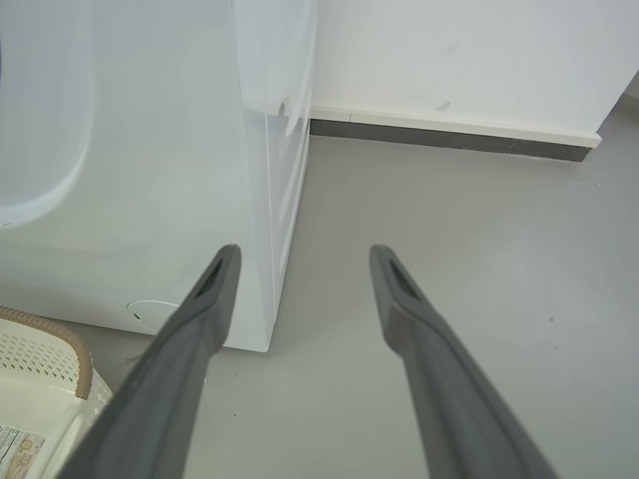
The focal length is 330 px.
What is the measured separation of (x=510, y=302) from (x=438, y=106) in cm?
46.4

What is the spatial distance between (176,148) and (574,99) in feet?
2.83

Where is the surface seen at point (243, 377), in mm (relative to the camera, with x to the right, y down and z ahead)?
(-104, 189, 442)

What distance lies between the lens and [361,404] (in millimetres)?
433

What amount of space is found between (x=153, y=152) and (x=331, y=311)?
0.39 metres

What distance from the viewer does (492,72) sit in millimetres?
691

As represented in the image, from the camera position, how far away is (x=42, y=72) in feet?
0.60

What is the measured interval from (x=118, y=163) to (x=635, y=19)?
890 mm

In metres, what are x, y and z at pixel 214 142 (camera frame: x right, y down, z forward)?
(-0.062, -0.058, 0.190)

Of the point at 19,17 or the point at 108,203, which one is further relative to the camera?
the point at 108,203

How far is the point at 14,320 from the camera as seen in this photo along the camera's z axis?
1.025ft

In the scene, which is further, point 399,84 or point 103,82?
point 399,84

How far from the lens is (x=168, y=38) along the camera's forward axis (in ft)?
0.48

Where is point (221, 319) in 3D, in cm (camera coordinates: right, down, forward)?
(-2.6, 2.2, 8.7)

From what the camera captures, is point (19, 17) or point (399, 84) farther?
point (399, 84)

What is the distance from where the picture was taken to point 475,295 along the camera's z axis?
55.8 cm

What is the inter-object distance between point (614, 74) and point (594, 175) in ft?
0.76

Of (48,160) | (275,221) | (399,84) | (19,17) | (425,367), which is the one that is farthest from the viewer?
(399,84)

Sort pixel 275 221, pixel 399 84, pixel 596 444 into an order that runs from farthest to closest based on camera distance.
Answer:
pixel 399 84 > pixel 596 444 > pixel 275 221

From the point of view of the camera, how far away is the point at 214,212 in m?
0.24

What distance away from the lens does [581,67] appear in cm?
66.4

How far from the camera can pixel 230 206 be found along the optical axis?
0.755ft
